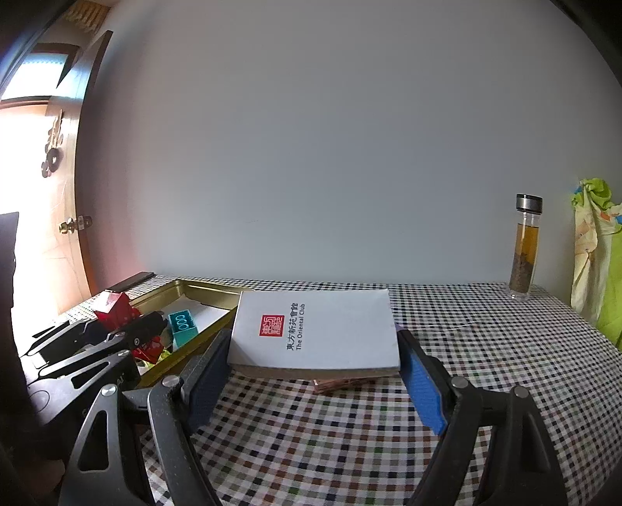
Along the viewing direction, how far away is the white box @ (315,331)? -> 10.1 centimeters
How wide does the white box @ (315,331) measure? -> 4.2 centimeters
